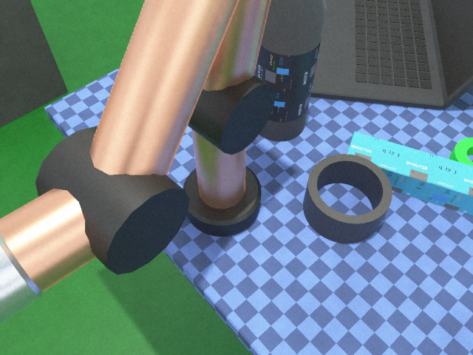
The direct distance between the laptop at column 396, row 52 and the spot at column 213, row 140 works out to 452 millimeters.
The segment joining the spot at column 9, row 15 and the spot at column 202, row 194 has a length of 1265 millimeters.
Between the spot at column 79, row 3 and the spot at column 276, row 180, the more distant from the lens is the spot at column 79, row 3.
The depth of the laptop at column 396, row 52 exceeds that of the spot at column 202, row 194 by 196 millimeters.
